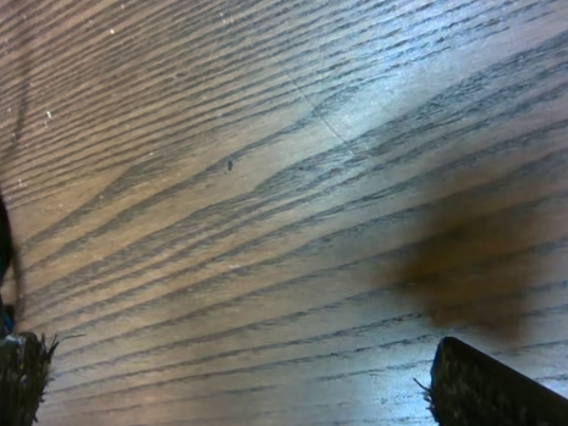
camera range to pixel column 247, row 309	0.135 meters
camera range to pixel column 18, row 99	0.150 meters
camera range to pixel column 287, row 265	0.129 meters
